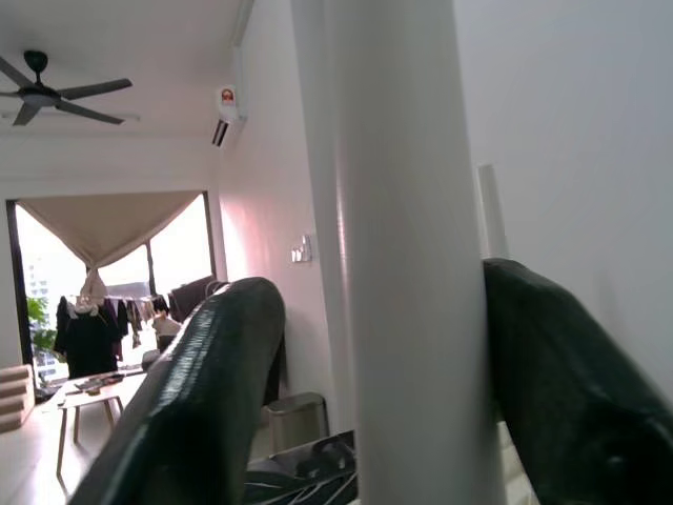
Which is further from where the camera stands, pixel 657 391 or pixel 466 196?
pixel 466 196

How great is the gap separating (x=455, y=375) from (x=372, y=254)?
0.026m

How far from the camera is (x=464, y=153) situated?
3.30 inches

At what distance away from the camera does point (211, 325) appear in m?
0.070

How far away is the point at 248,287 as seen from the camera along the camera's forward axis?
0.084m

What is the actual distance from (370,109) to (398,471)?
65 mm

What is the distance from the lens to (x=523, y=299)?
0.073 m

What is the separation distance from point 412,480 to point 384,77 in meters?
0.072

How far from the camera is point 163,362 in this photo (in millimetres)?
64

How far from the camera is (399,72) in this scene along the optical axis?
78 millimetres

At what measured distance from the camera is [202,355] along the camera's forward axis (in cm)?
6.5

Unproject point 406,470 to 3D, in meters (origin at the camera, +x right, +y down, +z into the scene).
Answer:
(0.012, 0.039, 0.073)

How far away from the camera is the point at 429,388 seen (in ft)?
0.245

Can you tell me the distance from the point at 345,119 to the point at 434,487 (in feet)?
0.226

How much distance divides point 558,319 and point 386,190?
3.6cm

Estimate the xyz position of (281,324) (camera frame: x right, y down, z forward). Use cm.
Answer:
(-1.1, 1.6, 8.8)

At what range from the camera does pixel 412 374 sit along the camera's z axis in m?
0.075

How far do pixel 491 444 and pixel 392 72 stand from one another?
72 mm

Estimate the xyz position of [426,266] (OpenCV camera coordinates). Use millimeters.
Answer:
(16, 4, 76)
